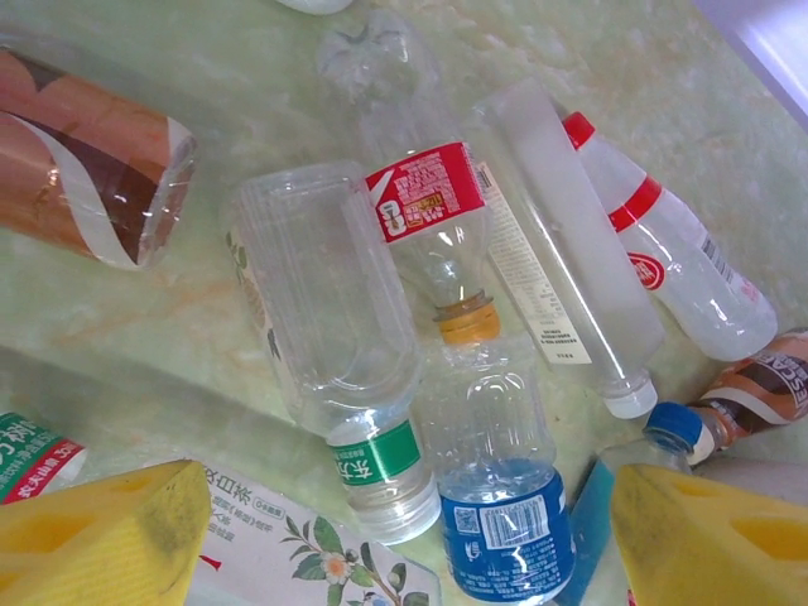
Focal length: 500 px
If the brown-labelled bottle located at (89, 158) drifted to the left in the image and the red-capped bottle located at (671, 265) didn't move, would the two get closer horizontally?
Answer:
No.
To widen the gap between the red-labelled bottle located at (427, 208) and the red-capped bottle located at (671, 265) by nudging only the red-capped bottle located at (671, 265), which side of the red-capped bottle located at (671, 265) do you touch, left or right, in the camera's view?
Answer:
Left.
In 'from the camera, the blue-labelled bottle located at (500, 494) is on the ___ of the brown-labelled bottle located at (89, 158)', which option is correct, left or right?
Answer:
Right.
Reading the photo left to right like a line of English text, do you come to the frosted white bottle located at (568, 251) before or after the photo's centre?
Answer:
After.
Trimming the image from the top edge downward, which of the blue-labelled bottle located at (500, 494) or the red-capped bottle located at (671, 265) stays visible longer?
Answer:
The blue-labelled bottle.
From the camera's view, is it false that the frosted white bottle located at (568, 251) is to the right of the gripper?
Answer:
No.
